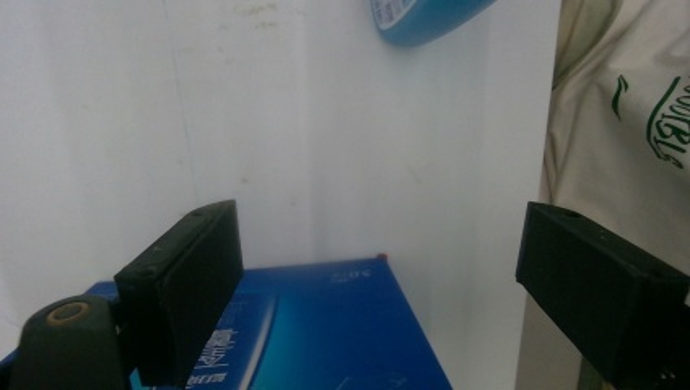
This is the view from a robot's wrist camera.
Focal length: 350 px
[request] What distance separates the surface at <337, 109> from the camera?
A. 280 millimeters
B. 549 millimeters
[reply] A.
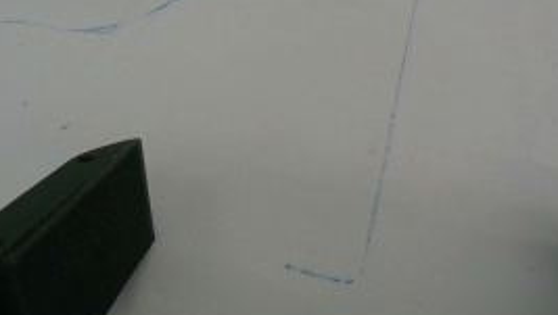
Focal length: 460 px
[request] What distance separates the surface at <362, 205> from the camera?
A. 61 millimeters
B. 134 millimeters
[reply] B.
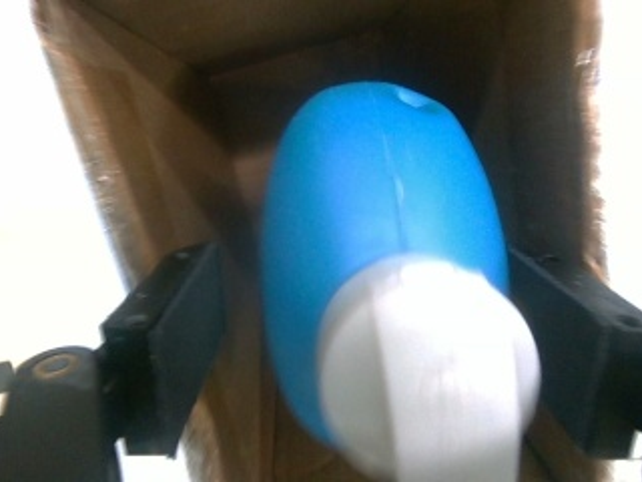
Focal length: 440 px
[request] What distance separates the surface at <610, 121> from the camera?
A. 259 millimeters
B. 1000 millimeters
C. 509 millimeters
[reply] A.
